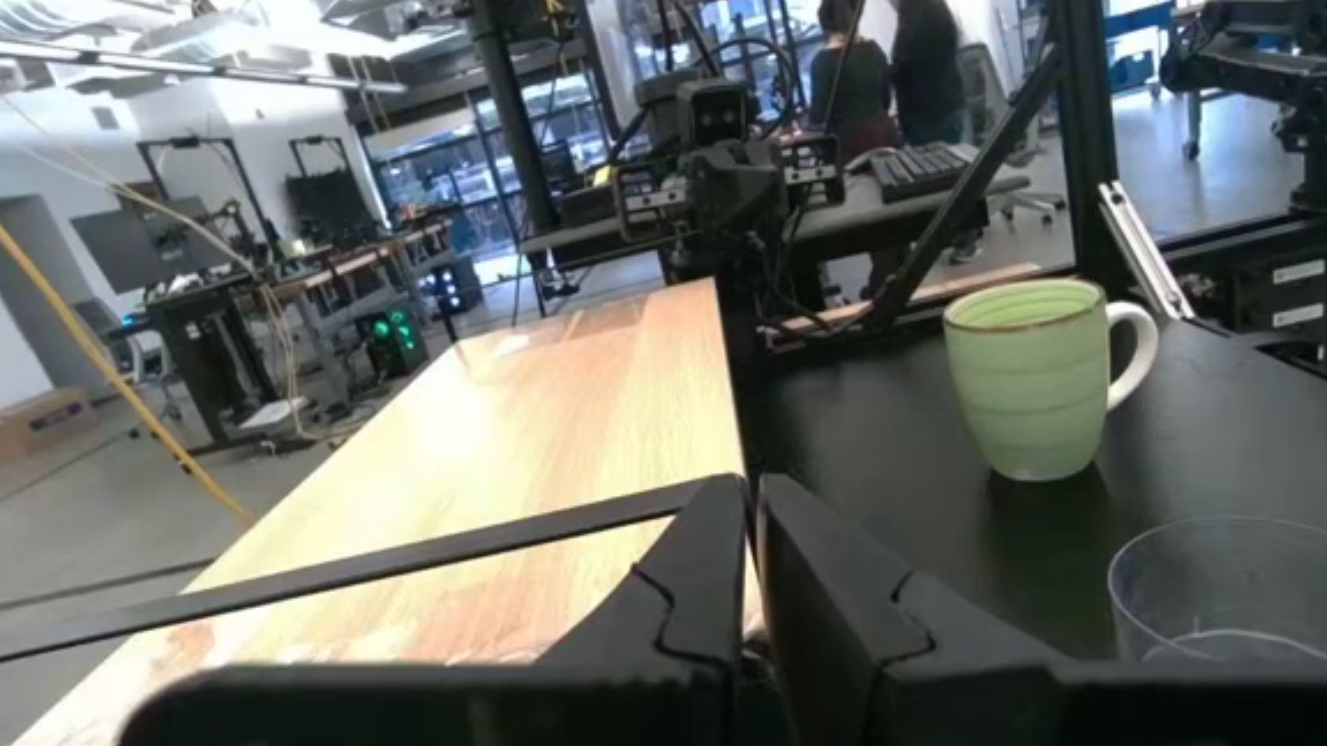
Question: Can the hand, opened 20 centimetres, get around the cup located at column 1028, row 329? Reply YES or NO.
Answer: YES

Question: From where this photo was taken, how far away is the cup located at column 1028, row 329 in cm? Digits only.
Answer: 39.9

